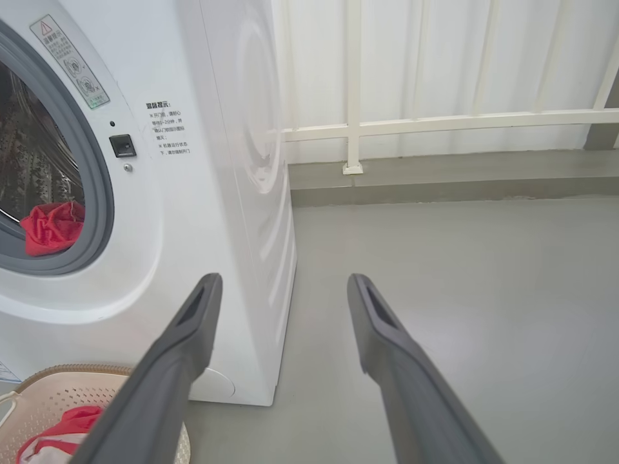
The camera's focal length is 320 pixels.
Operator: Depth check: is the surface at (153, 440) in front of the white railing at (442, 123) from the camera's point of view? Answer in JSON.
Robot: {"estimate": true}
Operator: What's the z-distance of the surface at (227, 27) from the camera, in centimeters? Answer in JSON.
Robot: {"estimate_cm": 34.9}
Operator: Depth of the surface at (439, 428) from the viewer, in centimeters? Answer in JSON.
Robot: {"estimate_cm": 6.0}
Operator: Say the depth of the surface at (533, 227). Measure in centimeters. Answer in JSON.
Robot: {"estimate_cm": 102.4}
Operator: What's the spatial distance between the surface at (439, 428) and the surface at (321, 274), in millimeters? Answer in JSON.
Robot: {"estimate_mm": 832}
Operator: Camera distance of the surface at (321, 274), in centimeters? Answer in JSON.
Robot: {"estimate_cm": 88.8}
